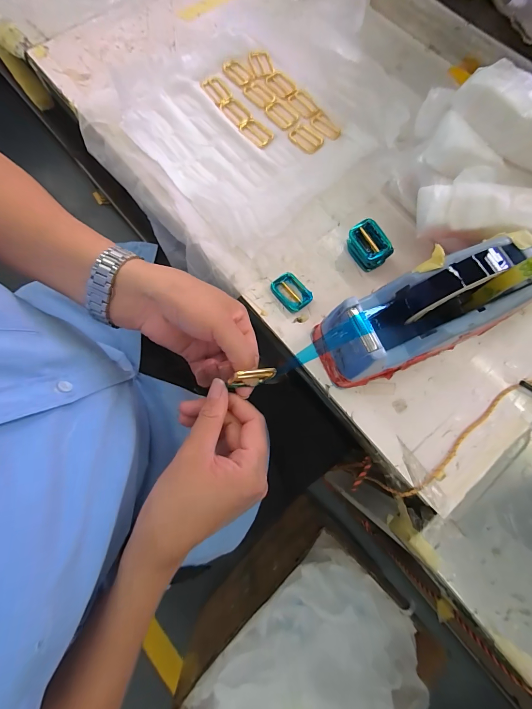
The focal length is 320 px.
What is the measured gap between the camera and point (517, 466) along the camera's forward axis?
32.2 centimetres

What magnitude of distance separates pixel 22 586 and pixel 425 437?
32.9 cm

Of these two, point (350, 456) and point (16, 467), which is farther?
point (350, 456)

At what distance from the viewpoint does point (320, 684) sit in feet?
1.967

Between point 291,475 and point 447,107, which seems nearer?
point 447,107

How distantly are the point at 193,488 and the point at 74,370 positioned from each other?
14.2 centimetres

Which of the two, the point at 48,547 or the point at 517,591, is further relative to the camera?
the point at 517,591

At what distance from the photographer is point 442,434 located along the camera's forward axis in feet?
1.069

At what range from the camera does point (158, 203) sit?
0.370 meters

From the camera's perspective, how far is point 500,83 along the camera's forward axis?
0.872 ft

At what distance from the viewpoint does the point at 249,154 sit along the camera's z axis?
39.8 cm

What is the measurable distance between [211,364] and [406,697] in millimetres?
728

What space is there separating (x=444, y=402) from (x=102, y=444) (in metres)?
0.330

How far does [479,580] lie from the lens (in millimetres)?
299

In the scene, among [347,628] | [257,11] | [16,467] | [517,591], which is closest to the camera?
[16,467]

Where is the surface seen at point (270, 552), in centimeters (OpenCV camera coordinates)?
(1.2, 45.5, 78.8)

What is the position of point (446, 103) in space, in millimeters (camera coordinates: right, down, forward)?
(181, -255, 300)

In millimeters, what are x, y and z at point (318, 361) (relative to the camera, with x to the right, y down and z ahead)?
(56, 3, 339)

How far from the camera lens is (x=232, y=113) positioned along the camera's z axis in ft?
1.353

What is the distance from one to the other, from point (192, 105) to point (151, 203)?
0.166 m

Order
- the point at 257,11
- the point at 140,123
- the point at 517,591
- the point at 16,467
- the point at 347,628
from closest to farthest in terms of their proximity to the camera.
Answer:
the point at 16,467, the point at 517,591, the point at 140,123, the point at 257,11, the point at 347,628

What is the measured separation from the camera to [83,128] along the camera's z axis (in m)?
0.416

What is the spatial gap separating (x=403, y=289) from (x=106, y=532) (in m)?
0.320
